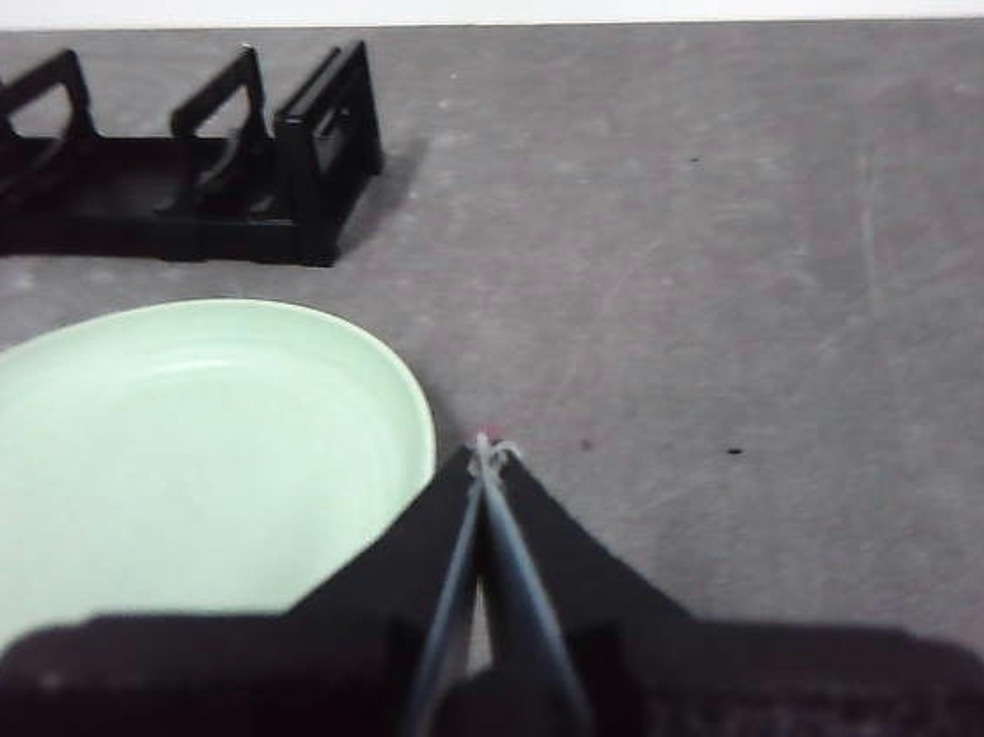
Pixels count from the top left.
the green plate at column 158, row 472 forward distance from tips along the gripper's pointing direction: 13.7 centimeters
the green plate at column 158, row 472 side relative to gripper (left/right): left
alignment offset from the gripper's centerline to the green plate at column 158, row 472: 12.1 centimeters to the left; 9.0 centimeters down
